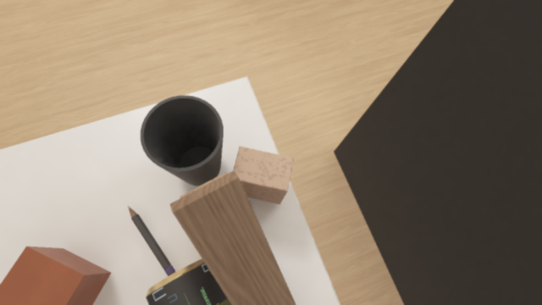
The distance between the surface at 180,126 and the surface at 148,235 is 12.1cm.
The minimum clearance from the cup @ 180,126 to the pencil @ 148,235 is 5.9cm.
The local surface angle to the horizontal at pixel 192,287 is 22 degrees.
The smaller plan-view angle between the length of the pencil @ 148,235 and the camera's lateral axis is 52 degrees.
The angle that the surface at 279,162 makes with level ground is 0 degrees.
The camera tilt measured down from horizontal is 71 degrees.
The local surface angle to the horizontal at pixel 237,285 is 47 degrees.
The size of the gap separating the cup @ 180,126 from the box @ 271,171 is 1.5cm.
